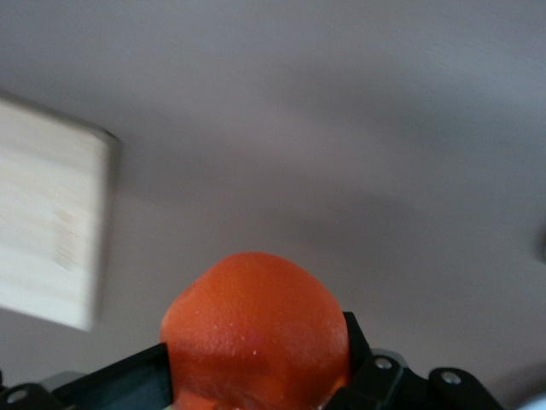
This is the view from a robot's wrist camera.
Please tell me the depth of the orange at (256, 329) as seen from the camera. Tell me briefly.
I'd say 4.5 inches.
Roughly how far is the surface at (409, 375) from the orange at (256, 329) in the actual scene? Tell me briefly.
About 2.1 inches.
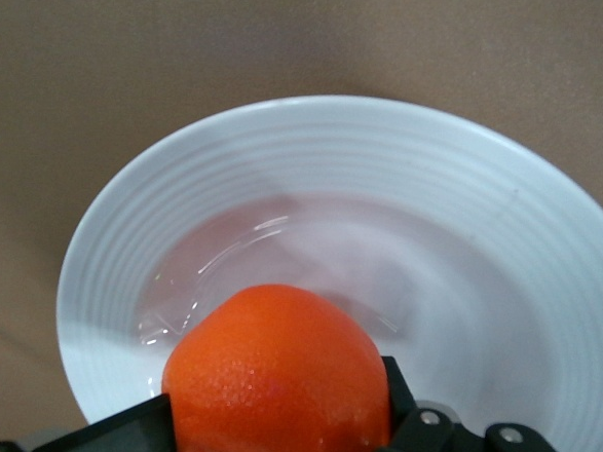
Please tell me the depth of the orange at (277, 383) as seen from the camera. Tell me briefly.
I'd say 4.4 inches.
Roughly how far is the surface at (296, 9) from the orange at (277, 383) in the actual scene? Tell me briefly.
About 4.6 inches.
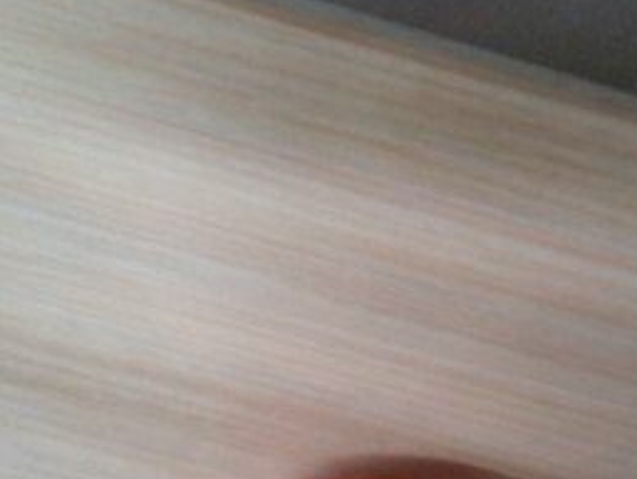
Please tell me the depth of the board at (137, 217) as seen from the camera. Tell me briefly.
I'd say 5.6 inches.
Roughly how far is the surface at (206, 438) from the board at (137, 217) in the actual scene? Tell me briefly.
About 1.5 inches.
